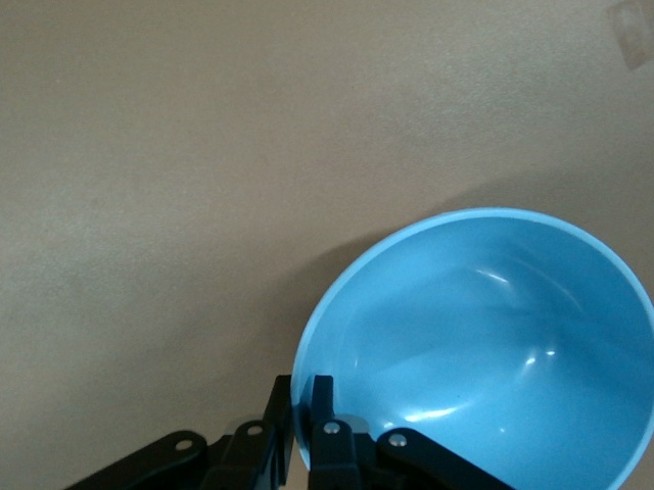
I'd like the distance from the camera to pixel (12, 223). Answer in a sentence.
The distance between the camera and pixel (12, 223) comes out to 17.9cm.
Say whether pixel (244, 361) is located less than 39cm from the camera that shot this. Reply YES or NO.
YES
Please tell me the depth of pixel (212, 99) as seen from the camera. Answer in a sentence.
The camera is separated from pixel (212, 99) by 17.2cm.
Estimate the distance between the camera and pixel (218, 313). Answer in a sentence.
Along the camera's viewing axis, pixel (218, 313) is 18.7cm out.
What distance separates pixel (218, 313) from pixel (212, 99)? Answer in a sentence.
The actual distance between pixel (218, 313) and pixel (212, 99) is close to 9.7cm.
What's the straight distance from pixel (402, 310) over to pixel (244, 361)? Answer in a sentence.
distance from pixel (402, 310) to pixel (244, 361) is roughly 8.0cm
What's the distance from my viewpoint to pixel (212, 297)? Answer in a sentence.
Pixel (212, 297) has a depth from the camera of 18.6cm.
